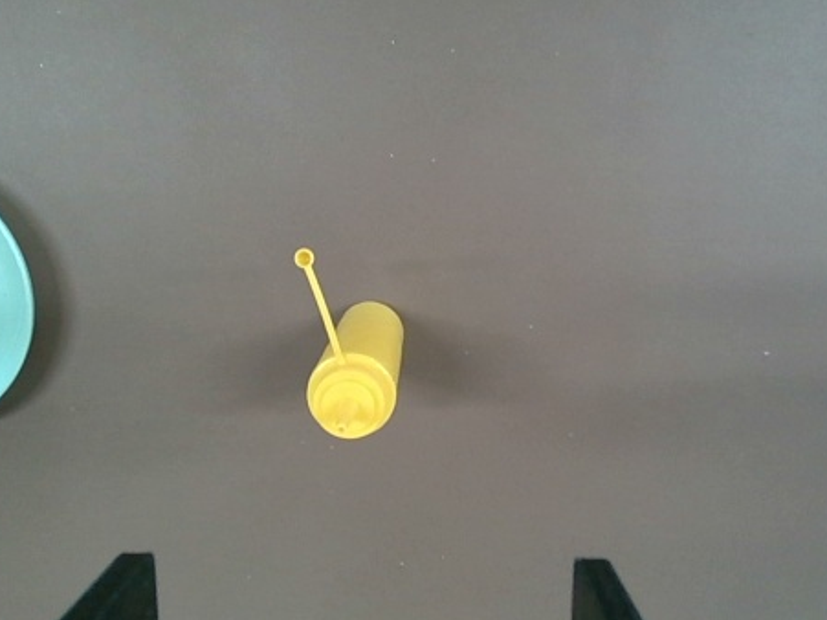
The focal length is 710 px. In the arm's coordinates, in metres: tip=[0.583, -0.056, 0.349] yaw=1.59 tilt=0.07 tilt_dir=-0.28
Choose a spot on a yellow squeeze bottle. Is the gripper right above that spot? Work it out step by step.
Yellow squeeze bottle: pixel (358, 371)
Spot straight below the gripper: (407, 308)
Error right in the picture ≈ -0.021 m
Error up in the picture ≈ -0.007 m
Picture right, in the arm's axes = (cos(yaw), sin(yaw)) = (cos(1.59), sin(1.59)) = (-0.019, 1.000)
Picture up, in the arm's axes = (-sin(yaw), cos(yaw)) = (-1.000, -0.019)
Move = error right × picture right + error up × picture up = -0.021 × (-0.019, 1.000) + (-0.007) × (-1.000, -0.019) = (0.007, -0.021) m
New position = tip + move = (0.583, -0.056) + (0.007, -0.021) = (0.590, -0.077) m
Length of the move = √(0.007² + (-0.021)²) = 0.022 m
Lined up (within 0.02 m)? 0.022 ≥ 0.02, so no
